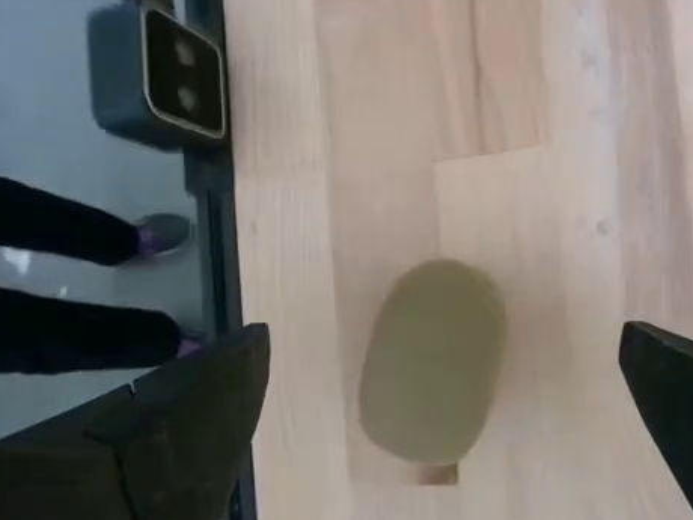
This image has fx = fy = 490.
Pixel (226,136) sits 218 millimeters from the camera.
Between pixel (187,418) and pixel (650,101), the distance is 182 millimeters.
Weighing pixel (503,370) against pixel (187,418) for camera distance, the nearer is pixel (187,418).
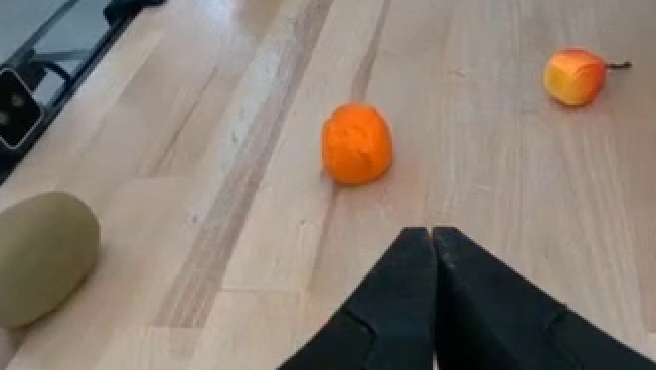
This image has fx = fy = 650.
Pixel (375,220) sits 323 millimeters from the camera.
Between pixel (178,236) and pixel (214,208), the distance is 24 millimeters.
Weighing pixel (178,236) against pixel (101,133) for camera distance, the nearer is pixel (178,236).
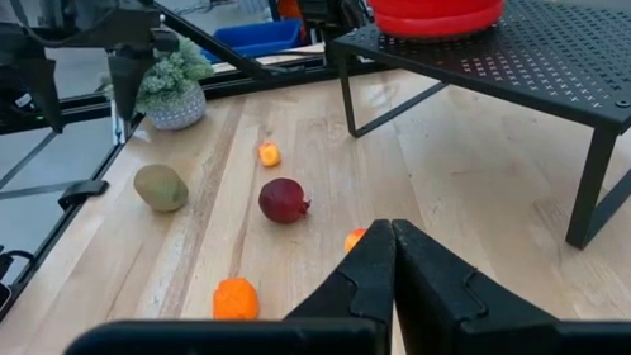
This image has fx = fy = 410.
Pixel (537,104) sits 304 millimeters from the camera.
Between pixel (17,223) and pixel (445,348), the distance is 2544 millimeters.
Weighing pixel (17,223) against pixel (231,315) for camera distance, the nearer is pixel (231,315).
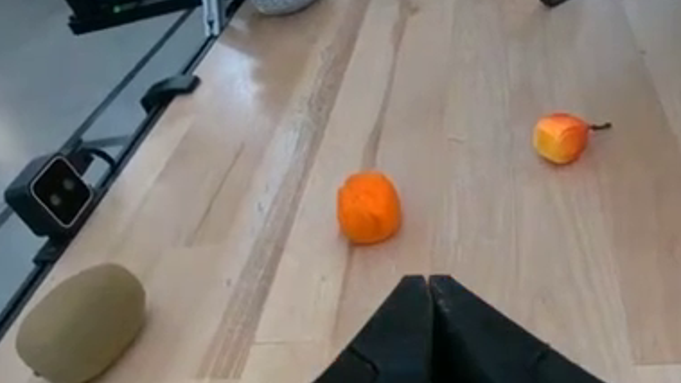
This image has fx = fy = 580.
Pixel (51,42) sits 3836 millimeters from the camera.
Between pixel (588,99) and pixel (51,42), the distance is 4106 millimeters.
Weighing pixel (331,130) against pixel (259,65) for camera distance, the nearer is pixel (331,130).
